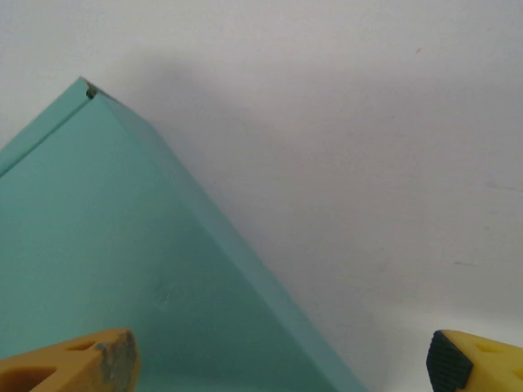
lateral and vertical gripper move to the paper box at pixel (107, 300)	5.5 centimeters left / 0.2 centimeters up
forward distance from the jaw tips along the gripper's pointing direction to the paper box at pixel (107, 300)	1.8 centimeters
